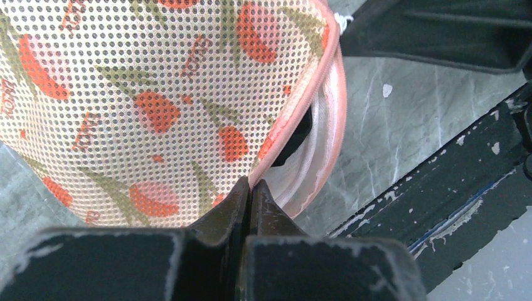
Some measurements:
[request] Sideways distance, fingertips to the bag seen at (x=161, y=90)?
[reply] left by 45 mm
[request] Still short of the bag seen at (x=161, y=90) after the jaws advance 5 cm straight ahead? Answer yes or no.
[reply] no
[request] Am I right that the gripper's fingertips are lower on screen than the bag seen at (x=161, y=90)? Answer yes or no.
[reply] yes
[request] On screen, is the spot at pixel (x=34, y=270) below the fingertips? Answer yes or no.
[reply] yes
